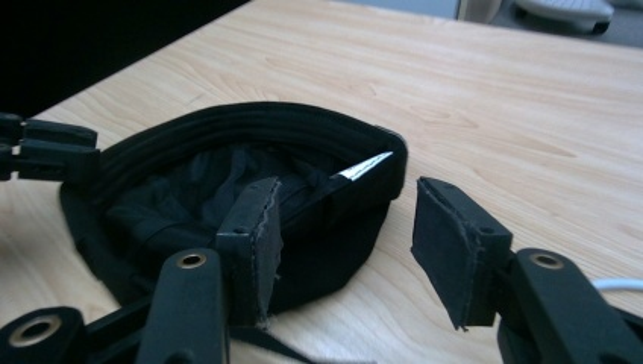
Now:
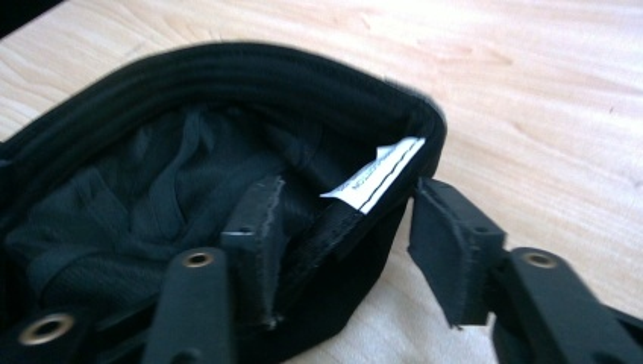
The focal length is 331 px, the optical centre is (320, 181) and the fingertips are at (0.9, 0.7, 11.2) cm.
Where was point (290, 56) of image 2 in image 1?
[316, 112]
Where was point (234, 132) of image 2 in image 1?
[271, 163]
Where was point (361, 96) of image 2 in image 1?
[360, 135]
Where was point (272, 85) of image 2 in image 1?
[302, 131]
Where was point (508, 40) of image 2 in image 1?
[477, 110]
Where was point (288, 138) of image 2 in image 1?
[310, 168]
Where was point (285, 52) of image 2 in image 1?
[314, 110]
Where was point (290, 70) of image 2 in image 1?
[316, 122]
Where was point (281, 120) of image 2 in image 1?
[304, 156]
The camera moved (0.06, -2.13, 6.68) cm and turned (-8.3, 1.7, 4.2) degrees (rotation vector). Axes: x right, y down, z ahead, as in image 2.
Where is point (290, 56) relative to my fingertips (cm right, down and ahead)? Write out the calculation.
In image 1: (316, 112)
Lens distortion: small
Corrected for the turn = (316, 112) rotated by (8.3, -1.7, -4.2) degrees = (299, 61)
Parallax in x = 299 - 290 = 9 px, too small to triangulate
Estimated depth ≈ 15.0 cm
Right of the camera = (x - centre x) × depth / focal length = (290 - 320) × 15.0 / 331 = -1.4 cm
Down from the camera = (y - centre y) × depth / focal length = (56 - 181) × 15.0 / 331 = -5.7 cm
Offset = (right, down, depth) - fingertips = (-1.4, -5.7, 15.0) - (0.9, 0.7, 11.2) = (-2.3, -6.4, 3.8) cm
Would closing now pinch that exact spot? no
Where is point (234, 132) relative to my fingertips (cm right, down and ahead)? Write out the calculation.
In image 1: (271, 163)
Lens distortion: small
Corrected for the turn = (271, 163) rotated by (8.3, -1.7, -4.2) degrees = (257, 118)
Parallax in x = 257 - 234 = 23 px
Pixels from centre = 257 - 320 = -63 px
Depth = (focal length × move right - pixels from centre × move ahead) / parallax = (331 × 0.06 - (-63) × 6.68) / 23 = (19.86 - (-420.84)) / 23 = 440.7 / 23 = 19.2 cm
Right of the camera = (x - centre x) × depth / focal length = (234 - 320) × 19.2 / 331 = -5.0 cm
Down from the camera = (y - centre y) × depth / focal length = (132 - 181) × 19.2 / 331 = -2.8 cm
Offset = (right, down, depth) - fingertips = (-5.0, -2.8, 19.2) - (0.9, 0.7, 11.2) = (-5.9, -3.5, 8.0) cm
Would closing now pinch that exact spot? no
